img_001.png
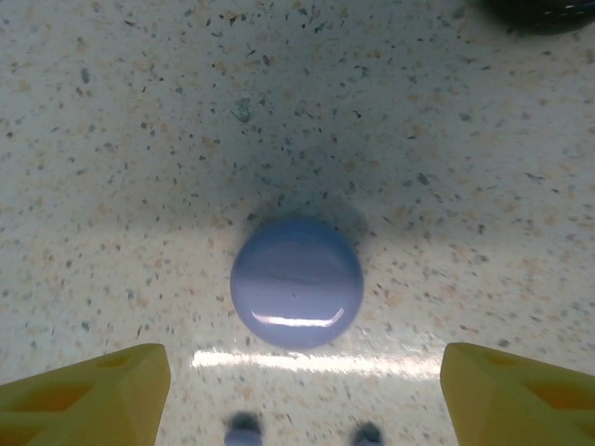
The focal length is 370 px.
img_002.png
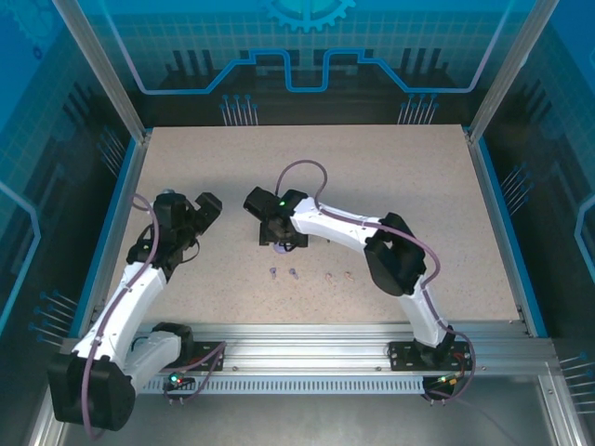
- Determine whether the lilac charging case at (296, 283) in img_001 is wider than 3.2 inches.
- nope
